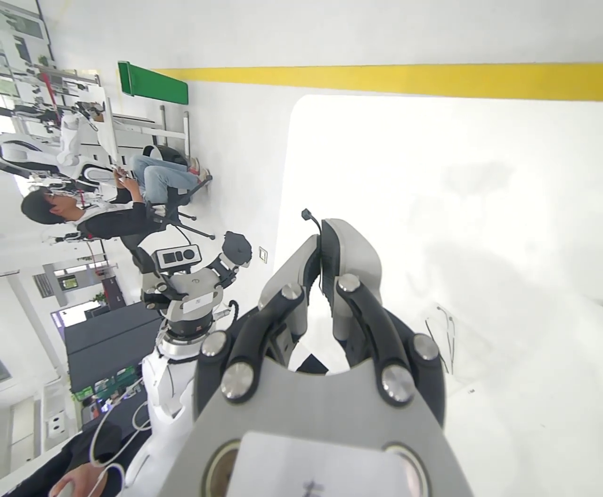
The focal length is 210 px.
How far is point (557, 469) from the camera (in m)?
0.27
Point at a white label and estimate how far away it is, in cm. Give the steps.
Position in the image: (311, 467)
Edges: (234, 464), (411, 464)
Size in pixels = 411 - 234 = 177 px
Actual size ≈ 3.7 cm
Depth = focal length * actual size / size in pixels = 210 * 3.7 / 177 = 4.4 cm
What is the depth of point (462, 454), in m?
0.34
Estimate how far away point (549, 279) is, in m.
0.24
